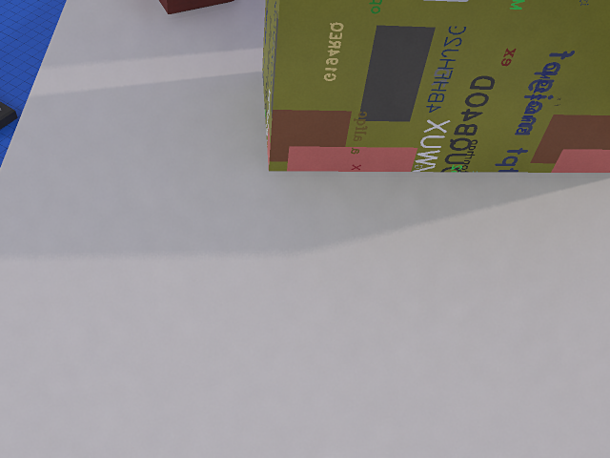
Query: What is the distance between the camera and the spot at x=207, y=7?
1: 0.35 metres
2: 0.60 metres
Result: 1
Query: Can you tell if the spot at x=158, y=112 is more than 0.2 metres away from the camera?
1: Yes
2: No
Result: 1
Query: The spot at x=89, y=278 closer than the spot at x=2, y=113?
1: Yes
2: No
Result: 1
